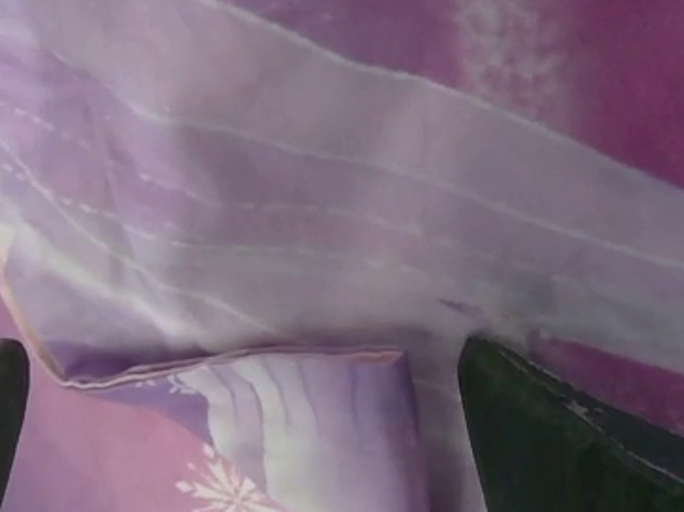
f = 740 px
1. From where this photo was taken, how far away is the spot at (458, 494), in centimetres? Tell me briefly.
In this image, the depth of the spot at (458, 494) is roughly 16.4 cm.
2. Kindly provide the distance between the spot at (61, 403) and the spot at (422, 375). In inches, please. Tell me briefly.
The distance separating the spot at (61, 403) and the spot at (422, 375) is roughly 4.4 in.
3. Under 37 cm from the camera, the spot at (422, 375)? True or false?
true
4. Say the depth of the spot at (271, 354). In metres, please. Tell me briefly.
Measured from the camera, the spot at (271, 354) is 0.162 m away.
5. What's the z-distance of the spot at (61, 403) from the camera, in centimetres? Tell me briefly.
The camera is separated from the spot at (61, 403) by 20.7 cm.
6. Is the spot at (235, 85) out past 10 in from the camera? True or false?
false
